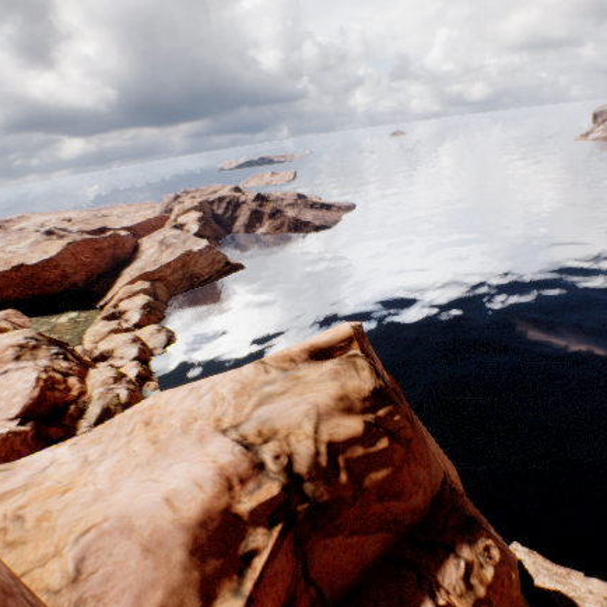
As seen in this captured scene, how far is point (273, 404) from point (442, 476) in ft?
24.4

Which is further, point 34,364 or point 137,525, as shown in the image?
point 34,364

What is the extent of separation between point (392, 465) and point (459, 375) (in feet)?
118

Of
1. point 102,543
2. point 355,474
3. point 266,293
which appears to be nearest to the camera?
point 102,543

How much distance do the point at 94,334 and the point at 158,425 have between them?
2186 inches

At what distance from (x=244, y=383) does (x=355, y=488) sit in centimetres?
564

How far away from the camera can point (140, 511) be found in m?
11.2

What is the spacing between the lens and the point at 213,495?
11.9 metres

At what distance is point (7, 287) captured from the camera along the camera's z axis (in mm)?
80472

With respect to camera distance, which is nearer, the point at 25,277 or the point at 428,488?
the point at 428,488

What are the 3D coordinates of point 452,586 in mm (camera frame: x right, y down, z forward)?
(4396, 8357, 12579)

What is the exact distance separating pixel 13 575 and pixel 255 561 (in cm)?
602

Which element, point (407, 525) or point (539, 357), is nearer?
point (407, 525)

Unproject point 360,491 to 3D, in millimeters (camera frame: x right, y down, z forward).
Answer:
(1747, 5721, 13303)

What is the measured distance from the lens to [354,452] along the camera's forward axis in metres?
14.2

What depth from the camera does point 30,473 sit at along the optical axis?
14.1 meters

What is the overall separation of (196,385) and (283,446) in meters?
5.14

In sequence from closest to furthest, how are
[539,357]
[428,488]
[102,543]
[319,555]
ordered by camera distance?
[102,543]
[319,555]
[428,488]
[539,357]

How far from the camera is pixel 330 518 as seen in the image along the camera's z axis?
12.6 metres

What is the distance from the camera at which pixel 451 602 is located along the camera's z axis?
12237mm

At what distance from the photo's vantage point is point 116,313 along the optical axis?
73251mm

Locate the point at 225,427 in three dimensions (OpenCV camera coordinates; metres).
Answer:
(-2.45, 4.04, 14.72)

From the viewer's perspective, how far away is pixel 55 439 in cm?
4516
